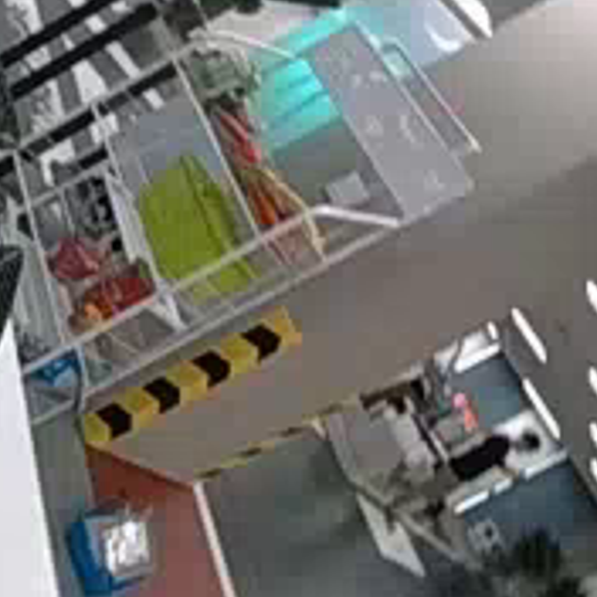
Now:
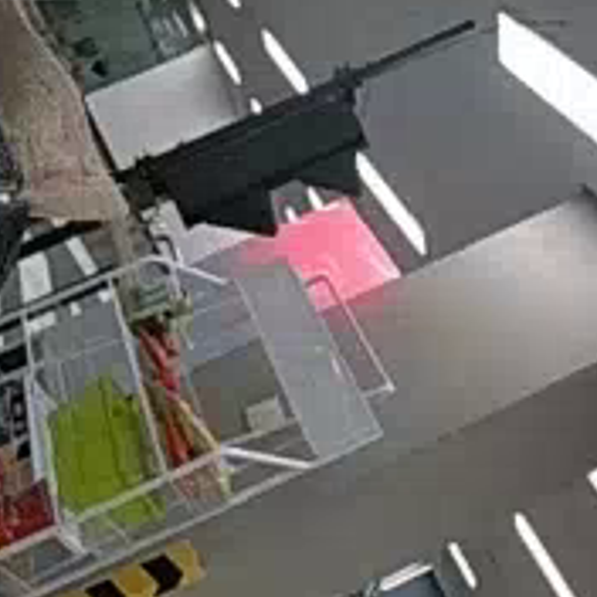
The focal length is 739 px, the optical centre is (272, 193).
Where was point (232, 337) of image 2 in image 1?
[302, 121]
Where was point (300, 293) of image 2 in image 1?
[374, 58]
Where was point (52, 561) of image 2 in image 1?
[158, 332]
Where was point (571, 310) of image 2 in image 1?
out of view
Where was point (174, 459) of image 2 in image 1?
[266, 223]
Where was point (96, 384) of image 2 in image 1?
[178, 164]
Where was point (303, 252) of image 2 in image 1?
[368, 26]
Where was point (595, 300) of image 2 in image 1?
out of view
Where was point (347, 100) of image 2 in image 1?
out of view
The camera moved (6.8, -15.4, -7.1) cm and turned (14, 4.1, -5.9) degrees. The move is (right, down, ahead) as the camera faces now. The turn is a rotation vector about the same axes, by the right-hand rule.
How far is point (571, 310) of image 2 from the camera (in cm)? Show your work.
Same point in image 1: out of view, so can't triangulate
Depth ≈ 256.4 cm
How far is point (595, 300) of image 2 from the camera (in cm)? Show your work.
Same point in image 1: out of view, so can't triangulate
Depth ≈ 257.1 cm
